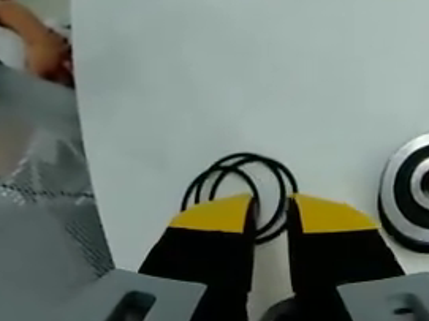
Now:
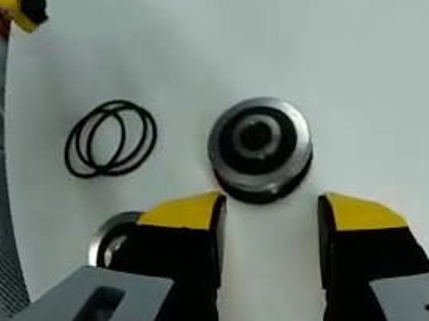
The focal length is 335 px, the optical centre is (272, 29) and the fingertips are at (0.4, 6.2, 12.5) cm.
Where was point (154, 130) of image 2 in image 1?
[292, 183]
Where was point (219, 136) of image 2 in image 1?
[393, 184]
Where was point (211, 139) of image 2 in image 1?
[382, 187]
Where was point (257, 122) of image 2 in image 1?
out of view
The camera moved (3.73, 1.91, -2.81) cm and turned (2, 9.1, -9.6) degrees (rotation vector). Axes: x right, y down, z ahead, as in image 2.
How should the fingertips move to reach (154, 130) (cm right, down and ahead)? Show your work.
Same point in image 1: (292, 183)
Lens distortion: large, but it has little effect on this depth
Corrected for the turn = (292, 183) rotated by (-2, -9.1, 9.6) degrees = (211, 196)
Disparity in y = 196 − 130 = 66 px
Pixels from centre = 196 − 29 = 167 px
Depth = (focal length × move down − pixels from centre × move ahead) / disparity = (335 × 1.91 − 167 × (-2.81)) / 66 = (639.85 − (-469.27)) / 66 = 1109.12 / 66 = 16.8 cm
Right of the camera ≈ -6.4 cm
Down from the camera ≈ 5.5 cm
Offset = (right, down, depth) − fingertips = (-6.4, 5.5, 16.8) − (0.4, 6.2, 12.5) = (-6.8, -0.7, 4.3) cm
If I closed now, would that point be between the fingertips? no
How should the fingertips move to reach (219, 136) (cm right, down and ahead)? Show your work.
Same point in image 1: (393, 184)
Lens distortion: too large to triangulate
Estimated depth ≈ 13.2 cm
Right of the camera ≈ -2.2 cm
Down from the camera ≈ 4.4 cm
Offset = (right, down, depth) − fingertips = (-2.2, 4.4, 13.2) − (0.4, 6.2, 12.5) = (-2.6, -1.8, 0.7) cm
If I closed now, would that point be between the fingertips? maybe
